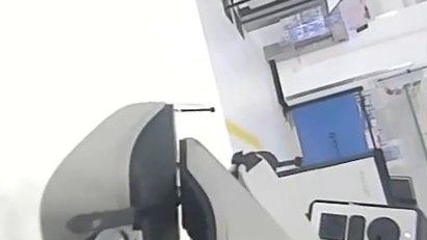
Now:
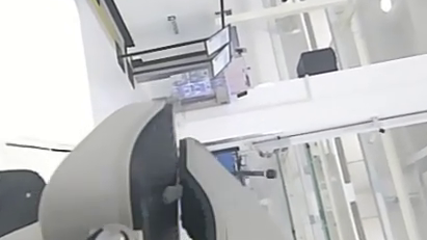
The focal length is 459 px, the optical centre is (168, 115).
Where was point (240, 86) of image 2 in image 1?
[359, 20]
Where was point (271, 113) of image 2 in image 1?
[397, 45]
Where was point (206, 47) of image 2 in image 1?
out of view
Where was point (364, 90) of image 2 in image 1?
out of view
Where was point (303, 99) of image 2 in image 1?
out of view
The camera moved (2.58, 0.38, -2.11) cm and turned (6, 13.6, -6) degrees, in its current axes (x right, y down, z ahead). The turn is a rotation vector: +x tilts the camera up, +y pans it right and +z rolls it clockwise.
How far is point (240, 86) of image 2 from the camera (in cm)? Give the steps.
Match in image 1: (359, 20)
Lens distortion: small
With the camera's turn undone = (359, 20) rotated by (-6, -13.6, 6) degrees = (245, 87)
Parallax in x = 245 - 240 = 5 px, too small to triangulate
Estimated depth ≈ 337.8 cm
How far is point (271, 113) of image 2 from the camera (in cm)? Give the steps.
Match in image 1: (397, 45)
Lens distortion: small
With the camera's turn undone = (397, 45) rotated by (-6, -13.6, 6) degrees = (275, 114)
Parallax in x = 275 - 271 = 4 px, too small to triangulate
Estimated depth ≈ 316.4 cm
